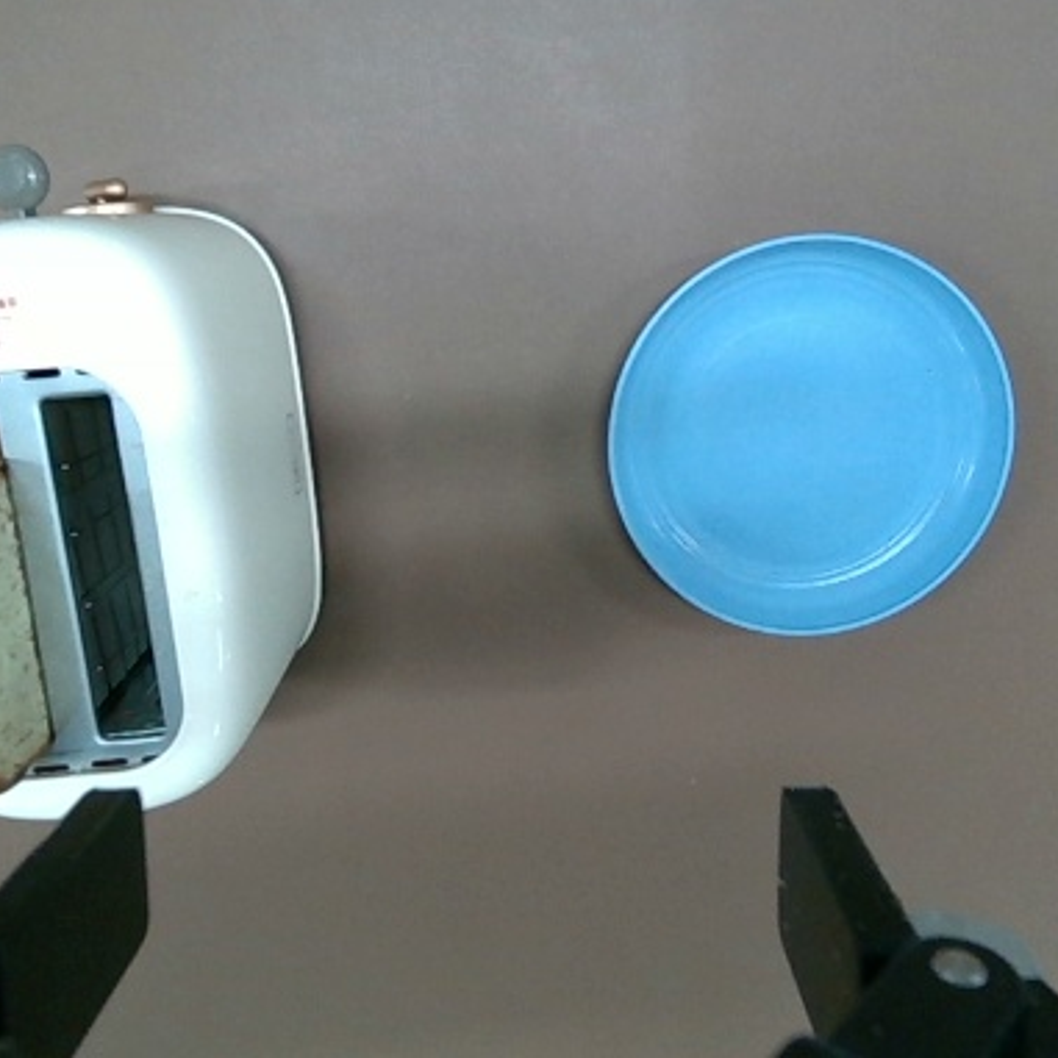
Which of the image's two halves, right or left, should you print if you want the toaster at (220, 420) out of the print?
right
If the frame stays fixed, which way must the picture move to put the toaster at (220, 420) in the centre, left or right?
right
